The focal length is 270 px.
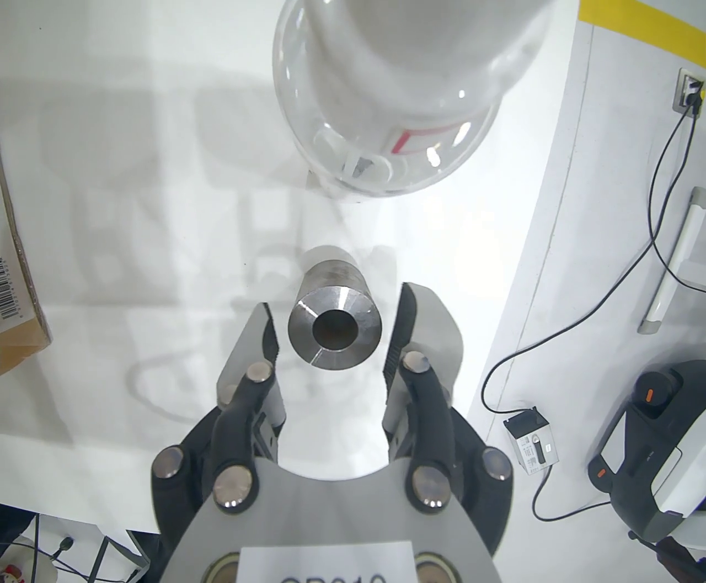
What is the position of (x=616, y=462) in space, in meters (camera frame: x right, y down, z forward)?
(1.147, 0.676, 1.004)

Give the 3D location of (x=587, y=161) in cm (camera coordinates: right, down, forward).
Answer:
(64.4, -35.5, 63.3)

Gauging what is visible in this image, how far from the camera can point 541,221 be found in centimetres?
67.7

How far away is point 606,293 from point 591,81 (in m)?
0.59

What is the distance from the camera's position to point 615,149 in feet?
2.05

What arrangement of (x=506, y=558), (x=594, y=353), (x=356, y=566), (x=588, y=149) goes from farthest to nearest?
(x=506, y=558) → (x=594, y=353) → (x=588, y=149) → (x=356, y=566)

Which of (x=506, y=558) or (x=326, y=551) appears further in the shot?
(x=506, y=558)

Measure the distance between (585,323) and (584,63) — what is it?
0.72 metres

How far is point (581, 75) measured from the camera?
1.854 feet

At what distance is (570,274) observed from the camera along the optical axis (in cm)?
73.3

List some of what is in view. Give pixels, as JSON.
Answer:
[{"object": "black cable", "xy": [650, 220]}, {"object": "white table", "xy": [137, 220]}, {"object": "steel cylinder", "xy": [336, 332]}]

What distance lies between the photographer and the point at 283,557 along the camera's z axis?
52mm

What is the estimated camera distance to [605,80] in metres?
0.57

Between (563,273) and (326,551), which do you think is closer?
(326,551)

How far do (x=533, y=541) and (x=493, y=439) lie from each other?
2.660 feet

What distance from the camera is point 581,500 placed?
1128mm

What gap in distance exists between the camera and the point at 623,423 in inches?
38.43

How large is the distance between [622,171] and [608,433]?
3.249ft
